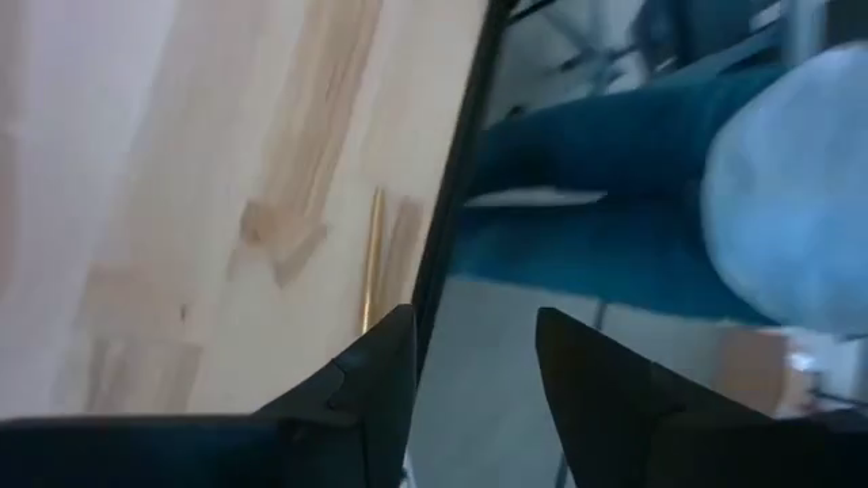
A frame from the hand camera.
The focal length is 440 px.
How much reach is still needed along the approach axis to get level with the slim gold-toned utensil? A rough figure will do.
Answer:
12 cm
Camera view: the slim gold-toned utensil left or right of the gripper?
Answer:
Left
